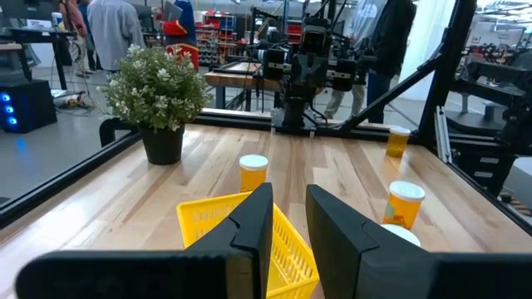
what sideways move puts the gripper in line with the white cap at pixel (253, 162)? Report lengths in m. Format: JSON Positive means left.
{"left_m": 0.032}
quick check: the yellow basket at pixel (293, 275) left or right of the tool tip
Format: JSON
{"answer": "right"}
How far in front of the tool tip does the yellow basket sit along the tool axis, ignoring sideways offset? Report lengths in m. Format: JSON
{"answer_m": 0.122}
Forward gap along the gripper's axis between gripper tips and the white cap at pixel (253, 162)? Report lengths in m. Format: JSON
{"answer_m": 0.288}
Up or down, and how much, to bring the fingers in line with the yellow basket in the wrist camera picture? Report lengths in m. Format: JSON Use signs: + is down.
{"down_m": 0.161}
